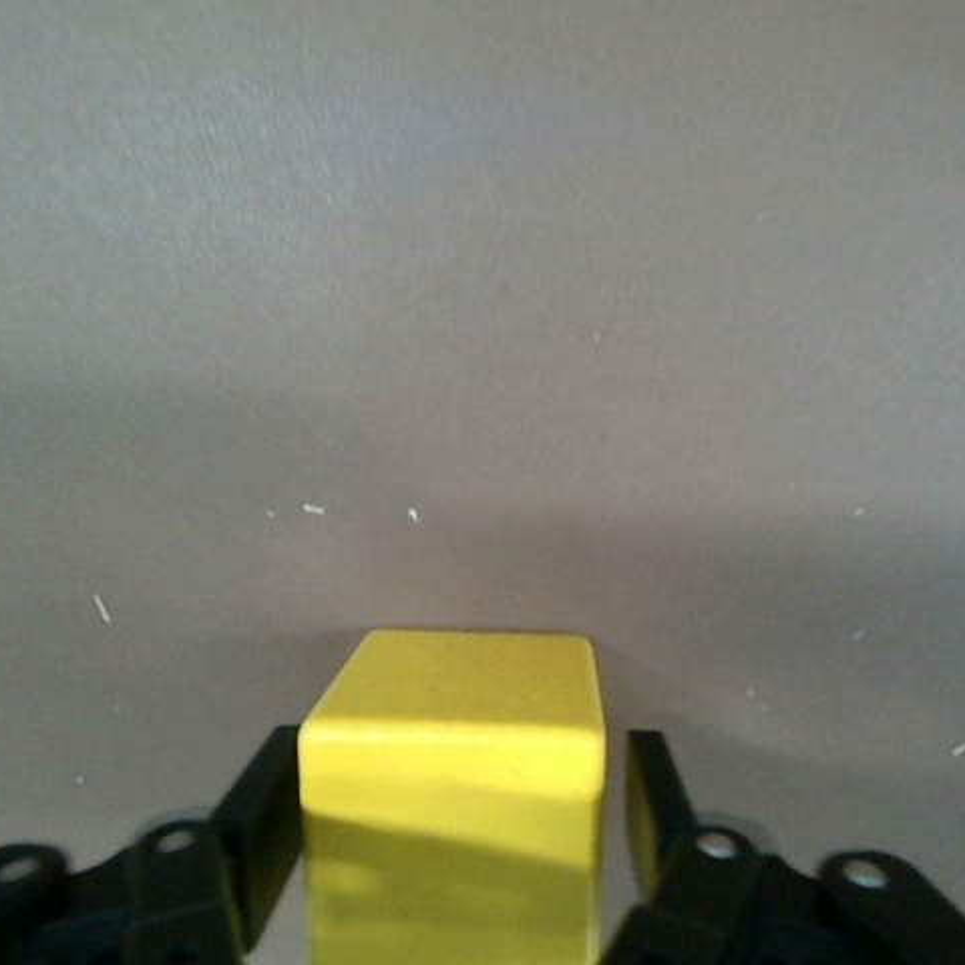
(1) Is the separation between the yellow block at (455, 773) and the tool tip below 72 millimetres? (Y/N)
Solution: Y
